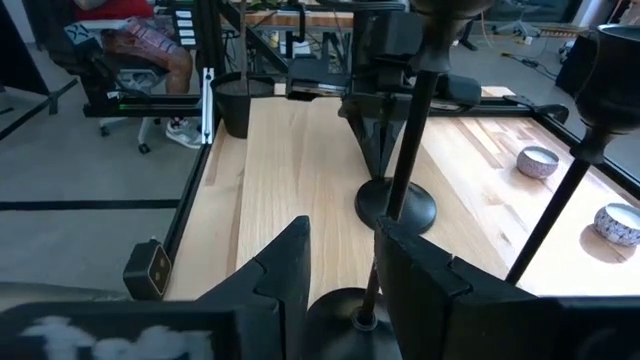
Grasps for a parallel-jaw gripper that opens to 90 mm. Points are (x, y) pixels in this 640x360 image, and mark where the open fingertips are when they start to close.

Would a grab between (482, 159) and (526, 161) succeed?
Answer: No

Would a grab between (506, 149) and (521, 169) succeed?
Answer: No

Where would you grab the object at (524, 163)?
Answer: [[510, 157], [559, 176]]

